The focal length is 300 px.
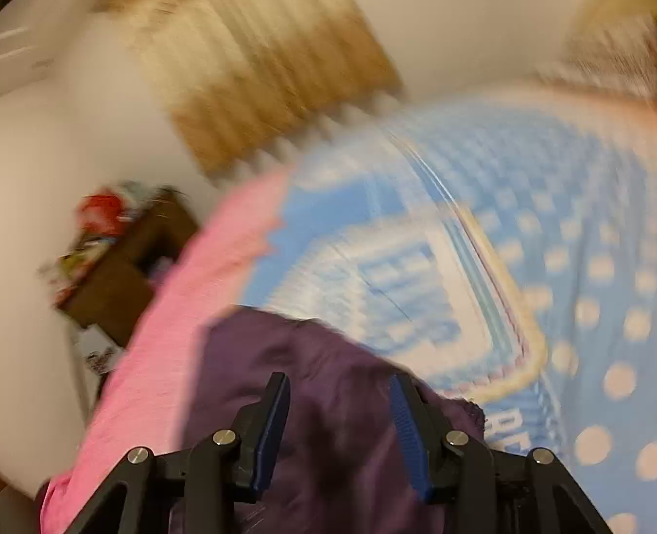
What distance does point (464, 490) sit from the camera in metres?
0.04

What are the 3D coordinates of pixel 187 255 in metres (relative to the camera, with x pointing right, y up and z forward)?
(-0.469, 0.047, 0.915)

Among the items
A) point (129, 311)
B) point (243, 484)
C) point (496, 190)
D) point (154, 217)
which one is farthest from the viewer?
point (154, 217)

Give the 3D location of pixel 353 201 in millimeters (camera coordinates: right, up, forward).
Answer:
(49, 133, 596)

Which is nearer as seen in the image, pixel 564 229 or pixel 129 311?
pixel 564 229

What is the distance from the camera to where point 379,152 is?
80.0 centimetres

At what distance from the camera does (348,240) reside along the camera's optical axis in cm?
48.1

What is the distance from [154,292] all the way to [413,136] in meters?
1.66

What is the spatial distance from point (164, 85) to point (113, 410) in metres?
2.08

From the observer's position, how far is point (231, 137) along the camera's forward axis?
1.82 meters

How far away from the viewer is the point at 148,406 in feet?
1.26

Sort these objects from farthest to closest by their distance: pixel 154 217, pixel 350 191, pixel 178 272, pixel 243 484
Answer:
pixel 154 217
pixel 178 272
pixel 350 191
pixel 243 484

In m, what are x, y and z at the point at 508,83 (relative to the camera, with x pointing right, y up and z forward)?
(1.167, 1.277, 1.442)

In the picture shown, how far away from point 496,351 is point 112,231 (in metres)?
2.29

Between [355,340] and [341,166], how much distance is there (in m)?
0.64

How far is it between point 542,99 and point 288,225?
0.94m

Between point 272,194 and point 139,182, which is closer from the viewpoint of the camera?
point 272,194

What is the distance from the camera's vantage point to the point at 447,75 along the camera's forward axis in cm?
151.6

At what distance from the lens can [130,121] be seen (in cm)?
172.8

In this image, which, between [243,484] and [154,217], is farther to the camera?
[154,217]

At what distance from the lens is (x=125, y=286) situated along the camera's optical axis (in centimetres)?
143.8

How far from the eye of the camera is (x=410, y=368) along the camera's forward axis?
25.3cm

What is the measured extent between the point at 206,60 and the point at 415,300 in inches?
81.21
